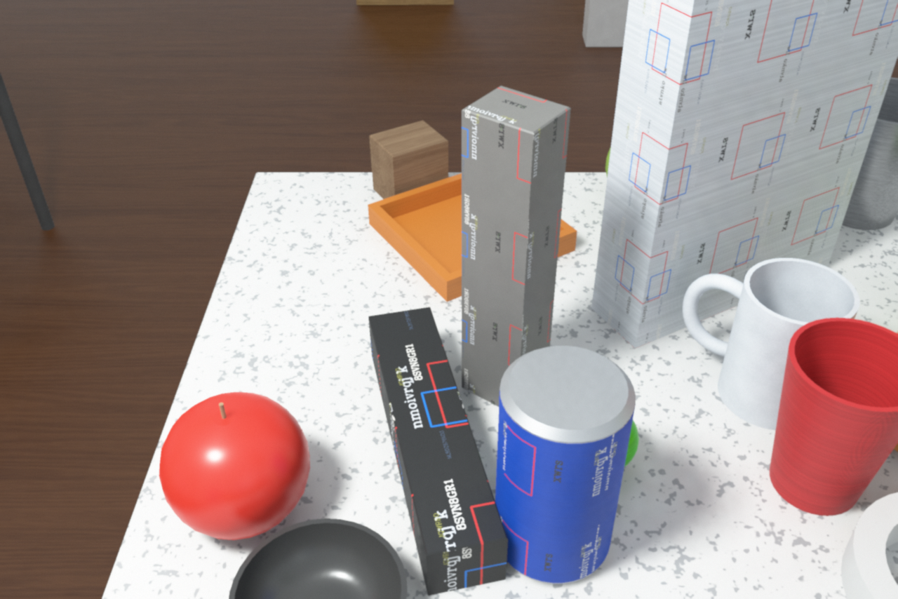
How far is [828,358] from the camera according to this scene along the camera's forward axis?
1.663ft

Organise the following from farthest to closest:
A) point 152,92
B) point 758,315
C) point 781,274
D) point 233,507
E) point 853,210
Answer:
point 152,92, point 853,210, point 781,274, point 758,315, point 233,507

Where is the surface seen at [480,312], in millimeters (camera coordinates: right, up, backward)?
(20, -8, -539)

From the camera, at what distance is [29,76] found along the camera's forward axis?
258.1 centimetres

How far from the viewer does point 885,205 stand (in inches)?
28.23

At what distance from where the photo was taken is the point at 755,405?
556 mm

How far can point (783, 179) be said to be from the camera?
597 millimetres

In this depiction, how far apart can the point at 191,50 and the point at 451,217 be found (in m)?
2.247

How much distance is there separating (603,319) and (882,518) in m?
0.235

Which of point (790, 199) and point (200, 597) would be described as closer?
point (200, 597)

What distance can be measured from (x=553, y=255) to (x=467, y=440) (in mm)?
121

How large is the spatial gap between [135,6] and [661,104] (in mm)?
2928

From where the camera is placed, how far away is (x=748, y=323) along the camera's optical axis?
0.534m

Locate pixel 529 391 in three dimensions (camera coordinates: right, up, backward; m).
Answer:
(0.039, -0.044, -0.420)

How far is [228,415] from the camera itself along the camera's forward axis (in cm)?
47.1

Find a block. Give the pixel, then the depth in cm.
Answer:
[407, 158], 73.9 cm

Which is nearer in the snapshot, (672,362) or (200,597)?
(200,597)

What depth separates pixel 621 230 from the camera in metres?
0.590
